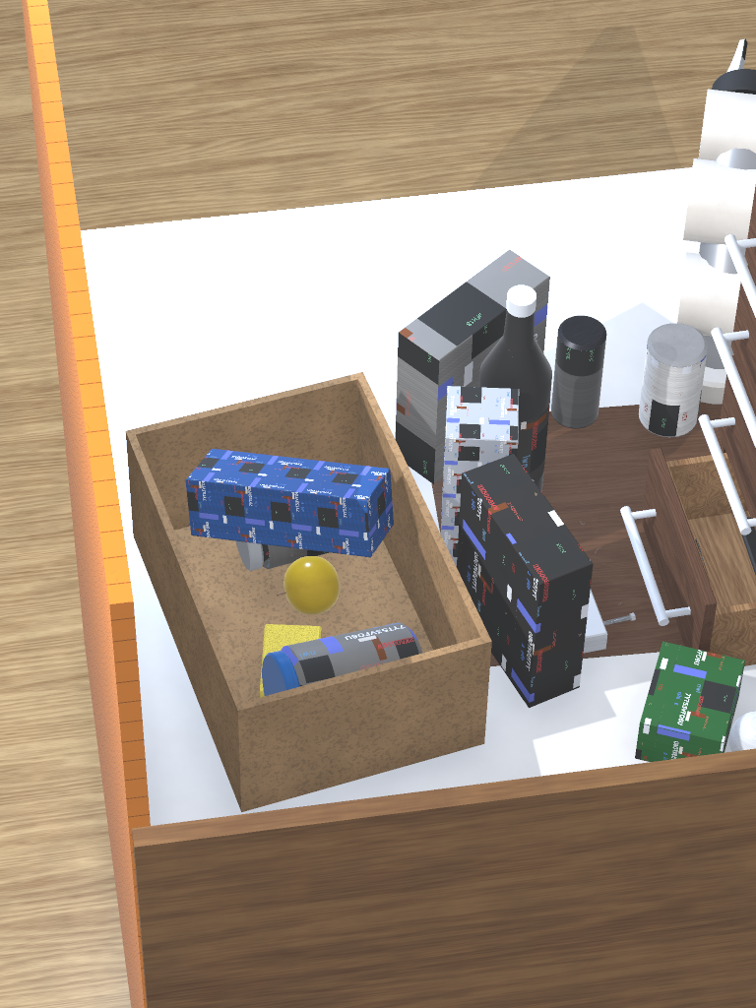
Which object, the spot at (x=153, y=710) or the spot at (x=14, y=236), has more distance to the camera? Tell me briefly.
Probably the spot at (x=14, y=236).
Which object, the spot at (x=22, y=272) or the box at pixel (x=689, y=704), has more distance to the camera? Tell me briefly.
Probably the spot at (x=22, y=272).
Which object, the spot at (x=140, y=939) or the spot at (x=492, y=32), has more distance to the camera? Tell me briefly.
Probably the spot at (x=492, y=32).
Depth to the can at pixel (x=672, y=379), please. Tell me briefly.
About 3.23 metres.
Where along the depth axis is the spot at (x=435, y=520), counting from the camera? Tell me briefly.
I'd estimate 3.22 metres.
